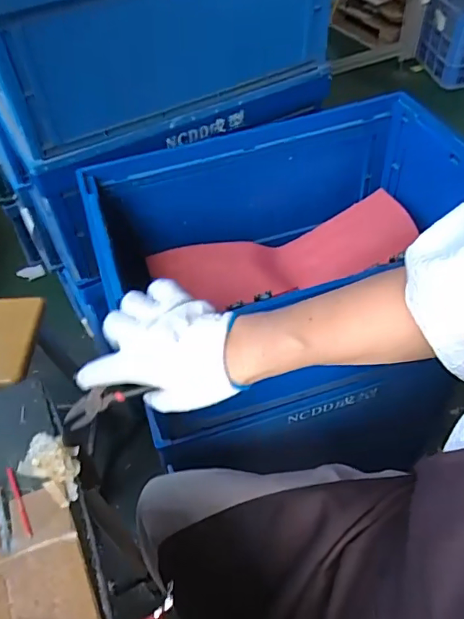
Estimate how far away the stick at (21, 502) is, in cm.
40.5
